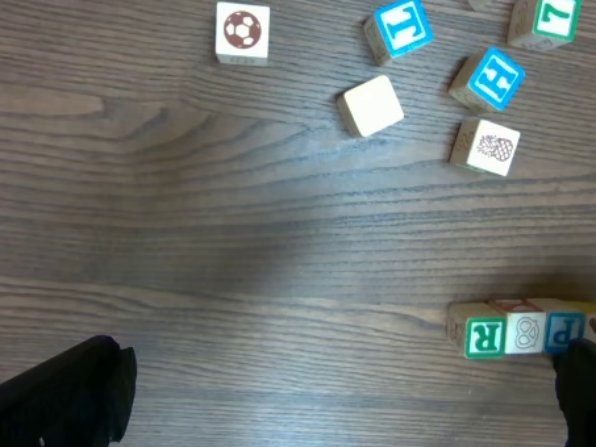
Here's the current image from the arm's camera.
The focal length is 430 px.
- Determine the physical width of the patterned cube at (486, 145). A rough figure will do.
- 4 centimetres
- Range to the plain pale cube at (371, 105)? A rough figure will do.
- 26 centimetres
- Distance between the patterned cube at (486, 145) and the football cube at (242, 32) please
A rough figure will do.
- 17 centimetres
